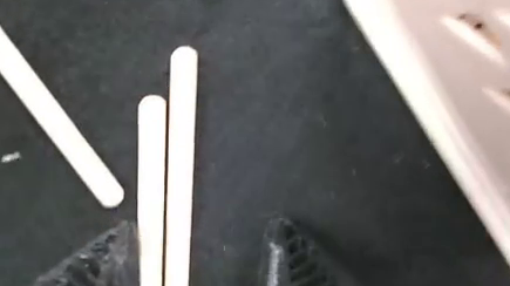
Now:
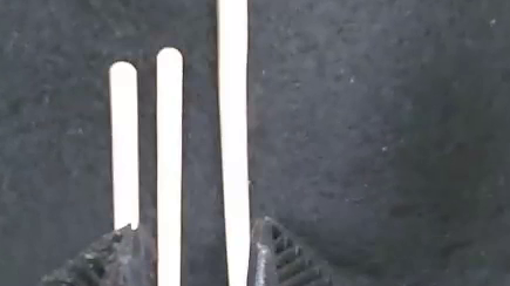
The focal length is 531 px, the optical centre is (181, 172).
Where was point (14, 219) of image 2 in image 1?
out of view
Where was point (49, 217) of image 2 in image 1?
out of view
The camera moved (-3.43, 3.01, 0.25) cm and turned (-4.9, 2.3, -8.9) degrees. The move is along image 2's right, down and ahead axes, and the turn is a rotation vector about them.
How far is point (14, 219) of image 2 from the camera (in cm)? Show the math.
Match in image 1: out of view, so can't triangulate
Depth ≈ 13.7 cm
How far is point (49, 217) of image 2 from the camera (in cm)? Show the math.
Match in image 1: out of view, so can't triangulate
Depth ≈ 13.7 cm
